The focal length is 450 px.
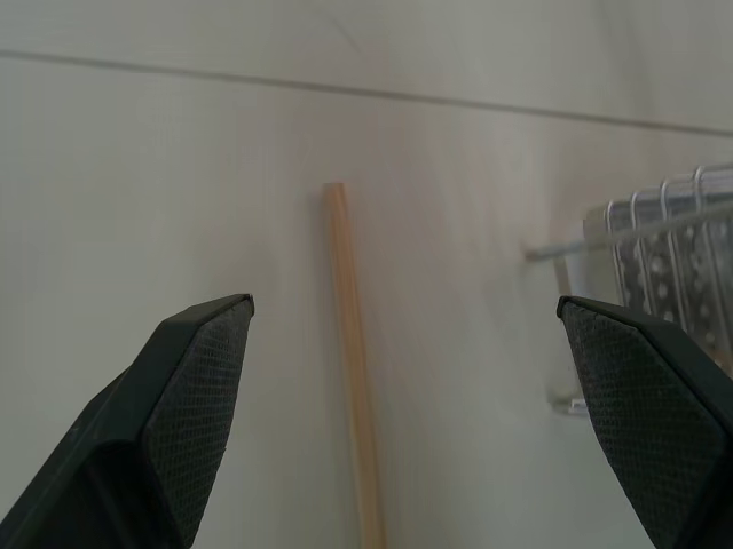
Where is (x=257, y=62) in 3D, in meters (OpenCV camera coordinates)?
(-0.039, -0.077, 0.162)

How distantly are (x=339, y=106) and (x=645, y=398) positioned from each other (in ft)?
0.452

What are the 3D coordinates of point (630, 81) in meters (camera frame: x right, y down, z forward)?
(0.120, -0.089, 0.203)

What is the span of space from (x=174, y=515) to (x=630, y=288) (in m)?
0.167

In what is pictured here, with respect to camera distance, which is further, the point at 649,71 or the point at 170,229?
the point at 649,71

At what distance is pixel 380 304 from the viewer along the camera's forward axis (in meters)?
0.158

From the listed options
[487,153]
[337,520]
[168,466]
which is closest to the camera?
[168,466]

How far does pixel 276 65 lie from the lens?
164 millimetres

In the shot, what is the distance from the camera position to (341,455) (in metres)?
0.145

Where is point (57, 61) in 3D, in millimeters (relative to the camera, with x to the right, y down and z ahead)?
(-97, -68, 142)

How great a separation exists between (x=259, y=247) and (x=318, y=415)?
5.8 cm

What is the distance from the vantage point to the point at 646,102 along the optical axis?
0.204m

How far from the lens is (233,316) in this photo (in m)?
0.090

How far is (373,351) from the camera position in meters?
0.154

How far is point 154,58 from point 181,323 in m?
0.117

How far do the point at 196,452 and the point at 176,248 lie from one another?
87 mm

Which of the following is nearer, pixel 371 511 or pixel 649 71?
pixel 371 511

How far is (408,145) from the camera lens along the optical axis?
0.567ft

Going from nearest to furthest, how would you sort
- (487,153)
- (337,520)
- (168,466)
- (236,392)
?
(168,466), (236,392), (337,520), (487,153)

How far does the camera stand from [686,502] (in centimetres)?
6.2

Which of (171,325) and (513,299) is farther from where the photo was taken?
(513,299)

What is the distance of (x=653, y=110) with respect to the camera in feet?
0.670

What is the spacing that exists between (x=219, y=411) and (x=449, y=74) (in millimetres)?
159
